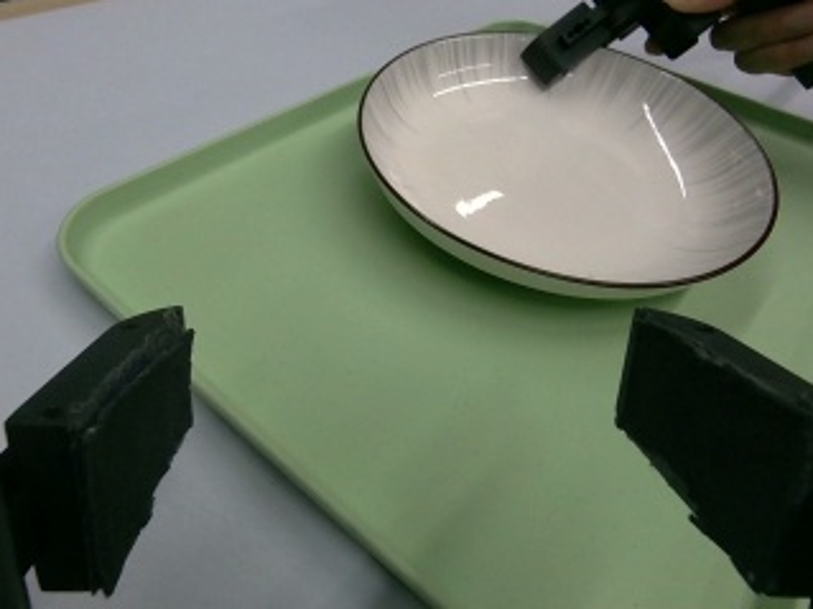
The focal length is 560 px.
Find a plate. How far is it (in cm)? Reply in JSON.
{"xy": [582, 161], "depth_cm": 29.4}
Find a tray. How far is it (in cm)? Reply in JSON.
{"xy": [327, 368], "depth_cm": 20.3}
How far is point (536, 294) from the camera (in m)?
0.237
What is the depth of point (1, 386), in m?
0.184
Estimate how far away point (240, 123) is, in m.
0.306
